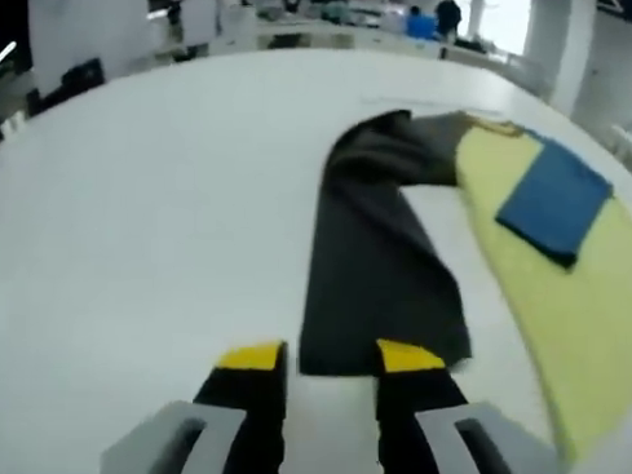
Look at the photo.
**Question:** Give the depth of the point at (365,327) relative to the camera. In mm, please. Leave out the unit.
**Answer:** 135

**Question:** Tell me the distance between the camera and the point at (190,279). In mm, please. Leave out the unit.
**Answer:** 156

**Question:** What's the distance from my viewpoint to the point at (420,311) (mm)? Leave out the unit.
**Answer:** 139

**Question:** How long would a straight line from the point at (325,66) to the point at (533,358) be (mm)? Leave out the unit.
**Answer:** 649

